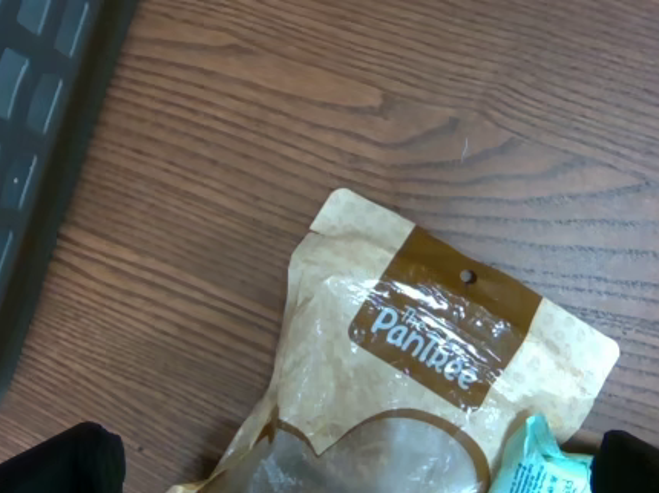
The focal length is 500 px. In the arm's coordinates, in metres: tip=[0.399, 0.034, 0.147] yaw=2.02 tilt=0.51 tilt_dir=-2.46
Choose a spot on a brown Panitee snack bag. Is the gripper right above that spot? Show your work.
Brown Panitee snack bag: pixel (428, 352)
Where the gripper would land: (387, 364)
Offset right in the image ~ 0.018 m
Offset up in the image ~ 0.006 m
Image right, in the arm's axes = (cos(yaw), sin(yaw)) = (cos(2.02), sin(2.02)) = (-0.434, 0.901)
Image up, in the arm's axes = (-sin(yaw), cos(yaw)) = (-0.901, -0.434)
Move = offset right * image right + offset up * image up = 0.018 * (-0.434, 0.901) + 0.006 * (-0.901, -0.434) = (-0.013, 0.014) m
New position = tip + move = (0.399, 0.034) + (-0.013, 0.014) = (0.386, 0.048) m
Distance to move = sqrt((-0.013)**2 + 0.014**2) = 0.019 m
Lined up (within 0.02 m)? 0.019 < 0.02, so yes
